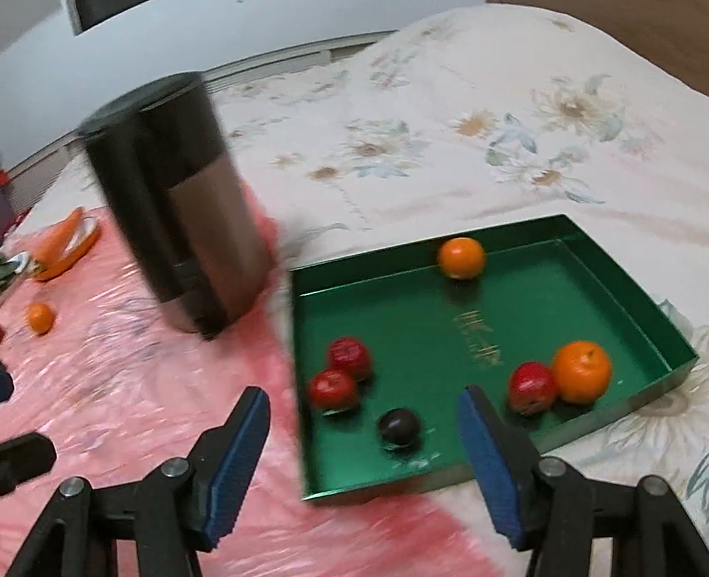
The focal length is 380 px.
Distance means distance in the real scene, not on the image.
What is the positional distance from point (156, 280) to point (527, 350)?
29.1 centimetres

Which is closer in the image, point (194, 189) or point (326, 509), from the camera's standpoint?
point (326, 509)

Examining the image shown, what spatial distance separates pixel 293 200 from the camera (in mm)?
509

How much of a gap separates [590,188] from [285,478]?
48.7 cm

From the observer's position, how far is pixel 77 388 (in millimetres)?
303

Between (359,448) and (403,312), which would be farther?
(403,312)

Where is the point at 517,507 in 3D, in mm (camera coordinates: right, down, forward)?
(33, 45, 63)

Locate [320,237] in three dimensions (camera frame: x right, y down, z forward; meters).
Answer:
(-0.039, -0.058, 0.429)

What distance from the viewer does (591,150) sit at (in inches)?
18.60

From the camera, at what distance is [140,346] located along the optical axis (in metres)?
0.348

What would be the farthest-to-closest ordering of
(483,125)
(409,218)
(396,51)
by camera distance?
1. (396,51)
2. (483,125)
3. (409,218)

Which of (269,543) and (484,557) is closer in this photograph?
(484,557)

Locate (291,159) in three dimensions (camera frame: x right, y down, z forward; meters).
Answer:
(-0.111, -0.228, 0.634)

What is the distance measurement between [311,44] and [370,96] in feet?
4.042

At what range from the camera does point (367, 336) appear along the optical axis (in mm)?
314

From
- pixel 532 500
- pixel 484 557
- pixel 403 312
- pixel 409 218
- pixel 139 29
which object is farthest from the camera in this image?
pixel 139 29

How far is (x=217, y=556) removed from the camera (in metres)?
0.172

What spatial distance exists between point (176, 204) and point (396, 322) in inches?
8.34

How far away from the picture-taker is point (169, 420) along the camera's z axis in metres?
0.265

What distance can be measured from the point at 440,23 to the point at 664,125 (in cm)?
69.9

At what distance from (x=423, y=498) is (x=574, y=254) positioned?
0.296 m

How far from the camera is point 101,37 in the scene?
4.319ft

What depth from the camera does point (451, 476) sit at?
7.73 inches
